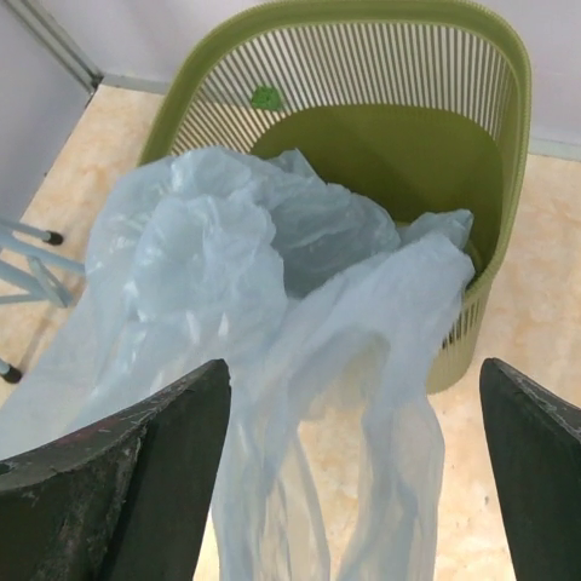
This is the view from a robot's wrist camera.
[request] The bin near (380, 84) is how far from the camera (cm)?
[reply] approx. 43.2 cm
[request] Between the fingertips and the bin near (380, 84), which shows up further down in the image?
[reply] the fingertips
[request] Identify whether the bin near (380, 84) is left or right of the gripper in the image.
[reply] right
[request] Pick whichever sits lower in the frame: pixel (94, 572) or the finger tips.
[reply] pixel (94, 572)
